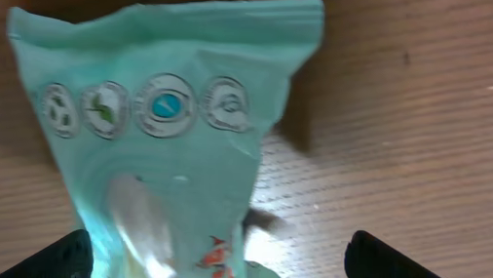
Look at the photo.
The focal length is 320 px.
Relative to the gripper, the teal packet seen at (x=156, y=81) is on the left.
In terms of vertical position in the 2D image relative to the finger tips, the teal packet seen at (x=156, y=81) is further up.
